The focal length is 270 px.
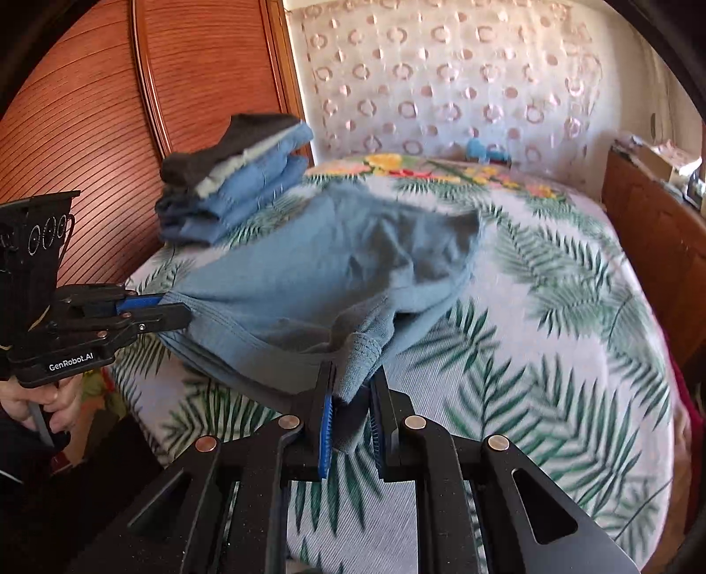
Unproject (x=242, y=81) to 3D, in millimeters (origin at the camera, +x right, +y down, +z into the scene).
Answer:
(-432, -917, 797)

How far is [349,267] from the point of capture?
0.248 m

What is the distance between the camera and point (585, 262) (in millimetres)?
244

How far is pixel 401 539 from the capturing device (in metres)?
0.110

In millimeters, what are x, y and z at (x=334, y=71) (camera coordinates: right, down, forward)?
(-106, -1769, 1538)

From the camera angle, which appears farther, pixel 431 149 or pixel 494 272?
pixel 431 149

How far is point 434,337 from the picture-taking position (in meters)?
0.207

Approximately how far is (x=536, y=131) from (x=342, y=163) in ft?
4.463

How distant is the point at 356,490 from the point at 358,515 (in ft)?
0.053

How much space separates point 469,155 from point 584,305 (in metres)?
1.820

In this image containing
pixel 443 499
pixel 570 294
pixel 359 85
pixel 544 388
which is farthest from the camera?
pixel 359 85

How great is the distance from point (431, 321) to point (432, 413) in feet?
0.232

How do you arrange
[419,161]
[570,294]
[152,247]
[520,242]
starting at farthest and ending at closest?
1. [419,161]
2. [152,247]
3. [520,242]
4. [570,294]

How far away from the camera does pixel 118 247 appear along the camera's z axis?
1.998 ft

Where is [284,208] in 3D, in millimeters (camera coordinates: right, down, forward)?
(-100, -152, 407)

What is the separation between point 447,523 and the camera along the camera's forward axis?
42 millimetres

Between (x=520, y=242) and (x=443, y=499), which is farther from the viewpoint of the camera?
(x=520, y=242)

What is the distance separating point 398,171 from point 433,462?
1.258 metres

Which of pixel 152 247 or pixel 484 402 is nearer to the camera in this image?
pixel 484 402

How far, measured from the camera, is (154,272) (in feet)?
1.169

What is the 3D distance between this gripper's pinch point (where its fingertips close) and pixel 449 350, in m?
0.100

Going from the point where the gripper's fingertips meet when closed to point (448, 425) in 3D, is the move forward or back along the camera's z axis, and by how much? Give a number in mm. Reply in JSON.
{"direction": "forward", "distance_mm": 28}

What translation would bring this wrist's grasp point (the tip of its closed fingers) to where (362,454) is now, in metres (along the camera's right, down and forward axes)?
(0.007, 0.053, 0.023)

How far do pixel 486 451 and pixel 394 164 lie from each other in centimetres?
135.2

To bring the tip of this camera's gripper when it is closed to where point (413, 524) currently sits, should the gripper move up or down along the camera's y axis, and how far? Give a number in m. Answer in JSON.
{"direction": "down", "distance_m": 0.084}

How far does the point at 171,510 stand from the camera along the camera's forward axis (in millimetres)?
46

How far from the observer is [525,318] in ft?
0.668
